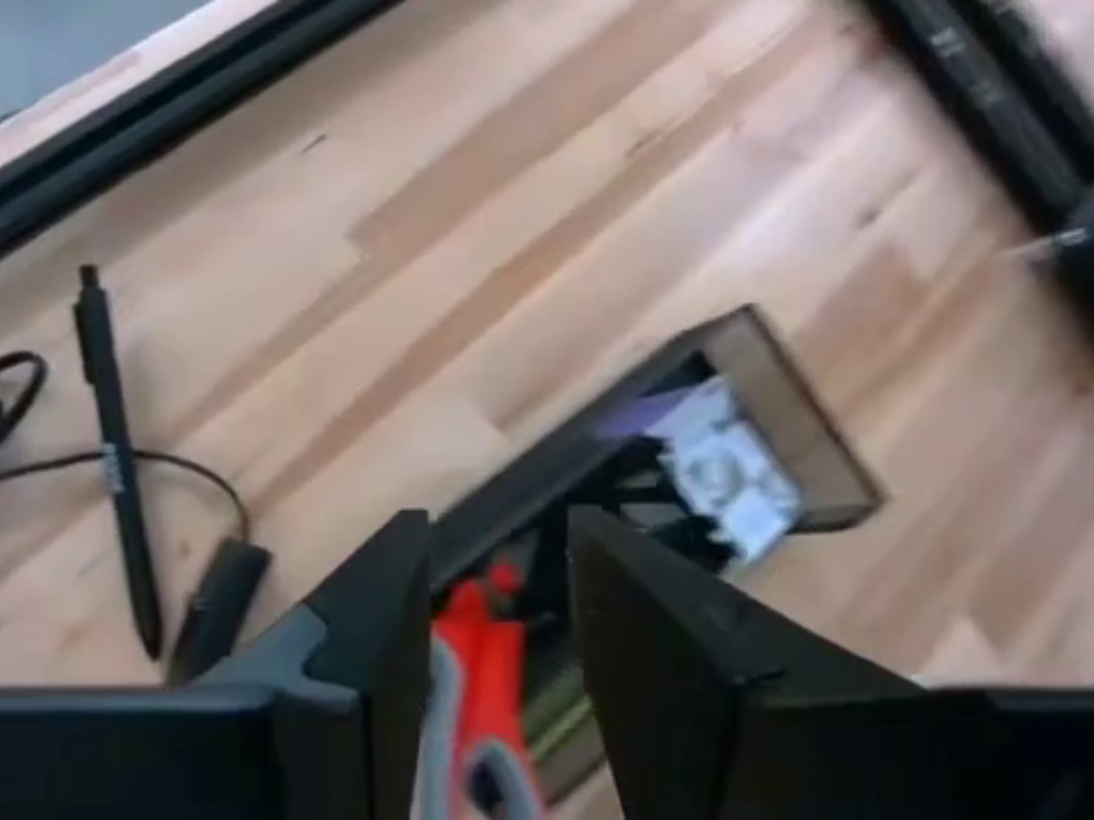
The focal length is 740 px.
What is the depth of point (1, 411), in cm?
26.4
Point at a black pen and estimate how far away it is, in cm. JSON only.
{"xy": [90, 310], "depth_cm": 27.7}
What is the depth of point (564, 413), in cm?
33.3
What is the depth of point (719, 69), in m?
0.387
